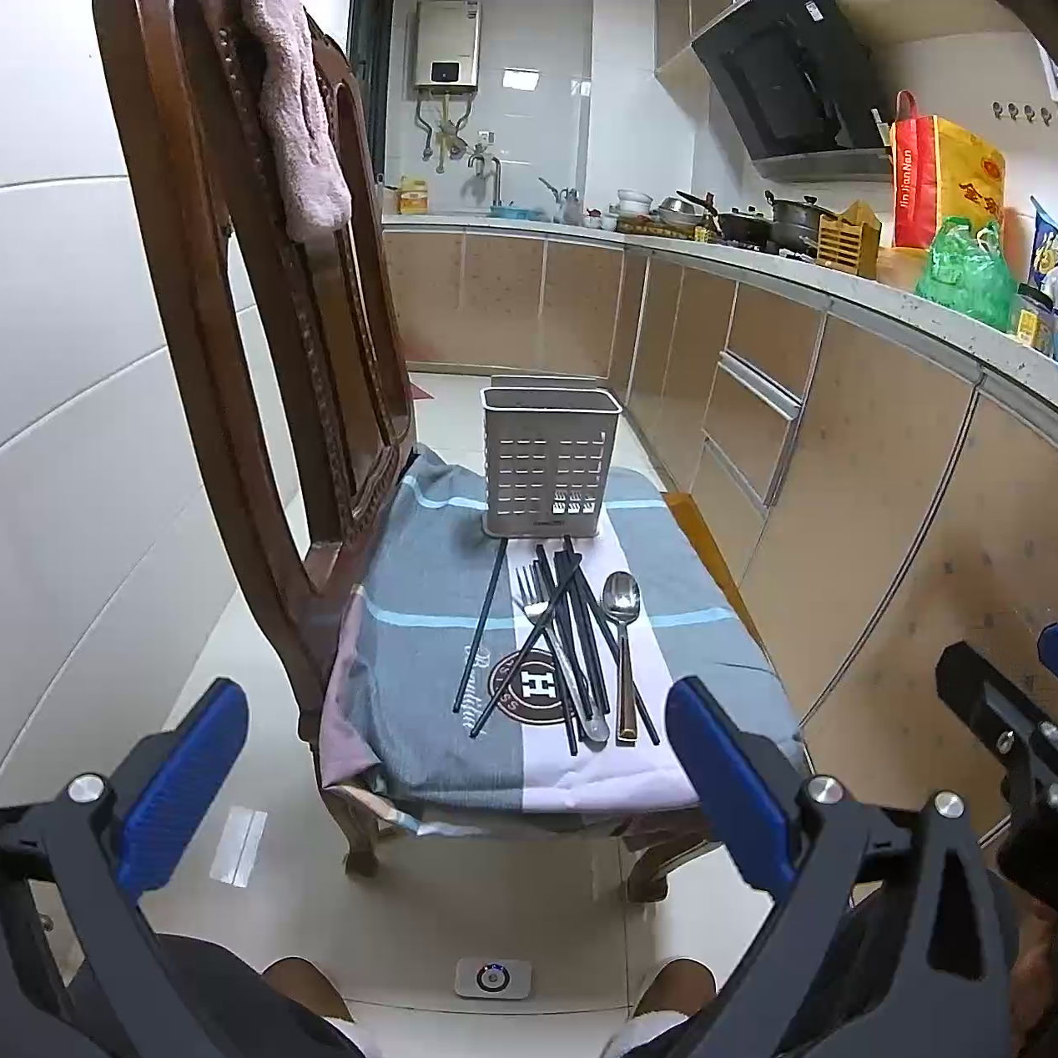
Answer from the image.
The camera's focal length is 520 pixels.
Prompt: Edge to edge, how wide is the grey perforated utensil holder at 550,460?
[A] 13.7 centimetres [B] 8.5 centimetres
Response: A

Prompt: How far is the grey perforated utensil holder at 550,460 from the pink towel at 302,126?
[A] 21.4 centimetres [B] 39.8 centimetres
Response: B

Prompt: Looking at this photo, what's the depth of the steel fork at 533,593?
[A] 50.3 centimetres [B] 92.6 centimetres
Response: A

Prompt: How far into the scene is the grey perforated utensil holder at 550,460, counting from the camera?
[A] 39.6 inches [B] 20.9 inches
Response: B

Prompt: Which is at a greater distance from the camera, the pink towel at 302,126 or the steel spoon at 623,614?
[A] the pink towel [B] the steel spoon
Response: B

